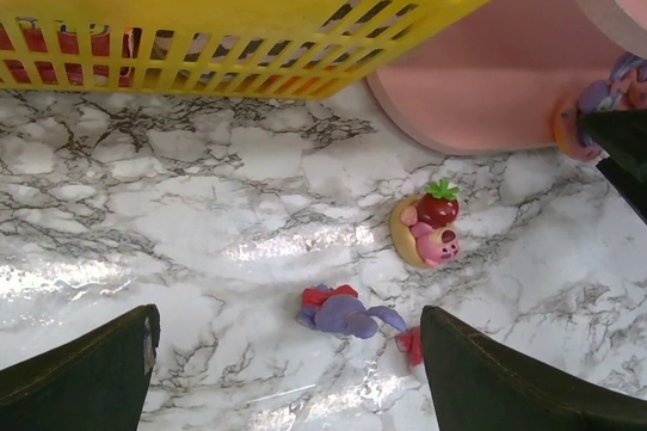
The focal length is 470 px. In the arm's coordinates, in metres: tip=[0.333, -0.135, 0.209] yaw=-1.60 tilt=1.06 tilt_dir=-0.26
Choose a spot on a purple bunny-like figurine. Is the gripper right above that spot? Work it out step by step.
Purple bunny-like figurine: at (330, 311)
Going straight down, the gripper lands at: (193, 321)
Error right in the picture: about 0.084 m
Error up in the picture: about 0.006 m
Picture right, in the arm's axes = (cos(yaw), sin(yaw)) = (cos(-1.60), sin(-1.60)) = (-0.029, -1.000)
Picture up, in the arm's axes = (-sin(yaw), cos(yaw)) = (1.000, -0.029)
Move = error right * picture right + error up * picture up = 0.084 * (-0.029, -1.000) + 0.006 * (1.000, -0.029) = (0.004, -0.084) m
Target = tip + move = (0.333, -0.135) + (0.004, -0.084) = (0.337, -0.219) m
Distance to move = sqrt(0.004^2 + (-0.084)^2) = 0.084 m
Lined up (within 0.02 m)? 0.084 >= 0.02, so no
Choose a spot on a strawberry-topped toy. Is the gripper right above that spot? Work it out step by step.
Strawberry-topped toy: at (425, 236)
Going straight down, the gripper lands at: (193, 321)
Error right in the picture: about 0.172 m
Error up in the picture: about 0.066 m
Picture right, in the arm's axes = (cos(yaw), sin(yaw)) = (cos(-1.60), sin(-1.60)) = (-0.029, -1.000)
Picture up, in the arm's axes = (-sin(yaw), cos(yaw)) = (1.000, -0.029)
Move = error right * picture right + error up * picture up = 0.172 * (-0.029, -1.000) + 0.066 * (1.000, -0.029) = (0.061, -0.174) m
Target = tip + move = (0.333, -0.135) + (0.061, -0.174) = (0.394, -0.309) m
Distance to move = sqrt(0.061^2 + (-0.174)^2) = 0.184 m
Lined up (within 0.02 m)? 0.184 >= 0.02, so no
